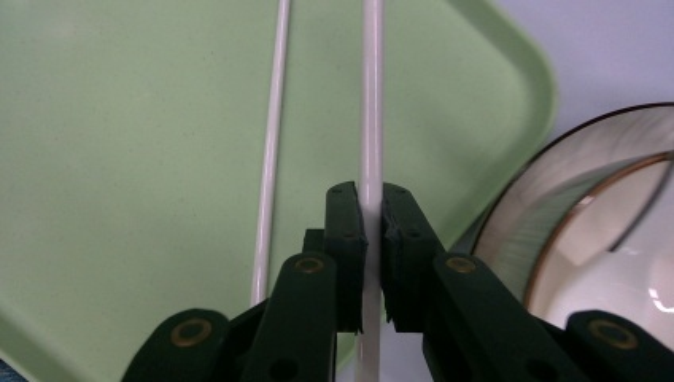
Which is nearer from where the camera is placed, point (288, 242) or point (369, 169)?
point (369, 169)

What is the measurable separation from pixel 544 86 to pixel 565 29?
0.037 metres

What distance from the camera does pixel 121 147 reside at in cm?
16.3

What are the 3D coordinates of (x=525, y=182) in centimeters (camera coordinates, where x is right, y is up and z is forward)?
(7.8, 0.3, 14.1)

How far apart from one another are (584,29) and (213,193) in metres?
0.199

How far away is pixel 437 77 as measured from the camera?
165 millimetres

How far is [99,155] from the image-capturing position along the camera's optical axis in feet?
0.534

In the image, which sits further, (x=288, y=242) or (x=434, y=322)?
(x=288, y=242)

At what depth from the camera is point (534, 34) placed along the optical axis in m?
0.169

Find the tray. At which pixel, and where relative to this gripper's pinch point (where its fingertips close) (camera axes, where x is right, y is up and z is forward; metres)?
[120,159], offset (-0.112, 0.021, 0.051)

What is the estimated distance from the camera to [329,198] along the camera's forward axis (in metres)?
0.098

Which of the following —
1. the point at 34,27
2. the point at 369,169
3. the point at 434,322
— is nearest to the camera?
the point at 434,322

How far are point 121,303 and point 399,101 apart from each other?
0.540 ft

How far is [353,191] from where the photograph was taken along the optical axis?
0.344 ft

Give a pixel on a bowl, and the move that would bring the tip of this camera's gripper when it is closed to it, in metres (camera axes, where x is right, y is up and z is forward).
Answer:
(596,231), offset (0.084, -0.008, 0.010)

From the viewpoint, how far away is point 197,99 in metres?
0.163

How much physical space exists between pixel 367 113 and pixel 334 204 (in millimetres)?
28

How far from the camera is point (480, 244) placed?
139mm

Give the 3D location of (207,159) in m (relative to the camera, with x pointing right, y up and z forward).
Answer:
(-0.061, 0.014, 0.164)
